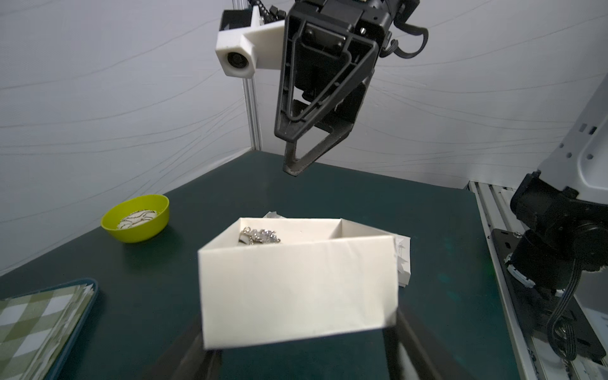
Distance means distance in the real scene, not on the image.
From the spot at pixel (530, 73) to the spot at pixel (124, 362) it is 84 centimeters.
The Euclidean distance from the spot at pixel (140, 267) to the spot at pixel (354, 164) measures 61 centimeters.
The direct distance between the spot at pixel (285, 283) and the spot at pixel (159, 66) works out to 65 centimeters.
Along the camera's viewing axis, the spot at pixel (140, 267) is 37 centimeters out.
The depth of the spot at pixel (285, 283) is 7 centimeters.
